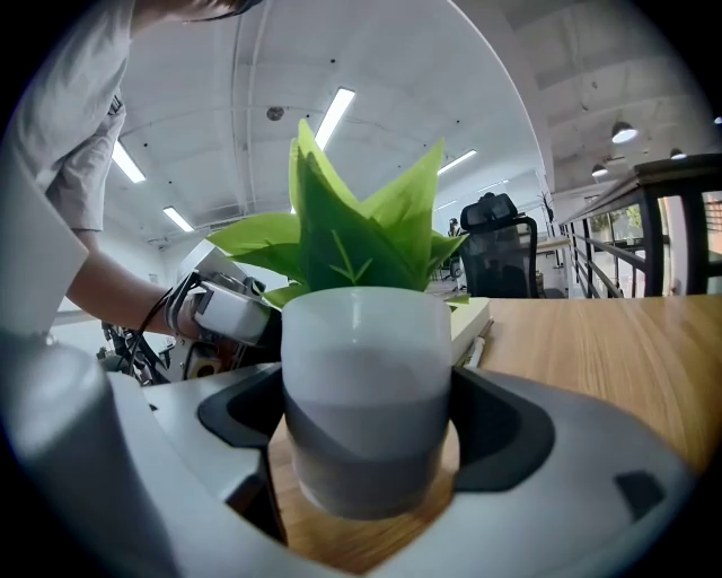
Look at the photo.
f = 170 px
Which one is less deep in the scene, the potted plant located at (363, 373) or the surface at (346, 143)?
potted plant located at (363, 373)
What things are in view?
In view are a green plant in a white pot, gripper jaws, a wooden tabletop, a black chair, a person's arm, a railing and ceiling lights.
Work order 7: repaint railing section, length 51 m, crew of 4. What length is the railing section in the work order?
The railing section is listed as 51 m long.
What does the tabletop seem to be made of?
It seems to be made of wood or a wood-look laminate.
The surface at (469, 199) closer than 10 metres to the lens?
yes
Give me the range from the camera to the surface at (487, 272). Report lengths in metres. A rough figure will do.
0.9
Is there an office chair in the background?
Yes, there is a black office chair in the background.
